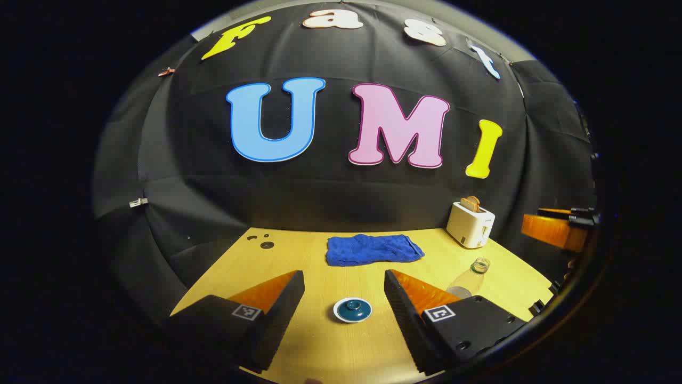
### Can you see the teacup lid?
Yep.

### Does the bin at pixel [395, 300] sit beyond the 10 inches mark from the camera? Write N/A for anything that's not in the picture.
N/A

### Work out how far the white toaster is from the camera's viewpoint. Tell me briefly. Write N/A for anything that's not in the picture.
Close to 21.0 inches.

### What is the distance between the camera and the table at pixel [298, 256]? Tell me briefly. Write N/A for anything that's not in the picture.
Estimated at 21.8 inches.

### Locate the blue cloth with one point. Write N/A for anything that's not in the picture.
[373, 250]

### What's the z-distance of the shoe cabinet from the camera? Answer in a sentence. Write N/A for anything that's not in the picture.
N/A

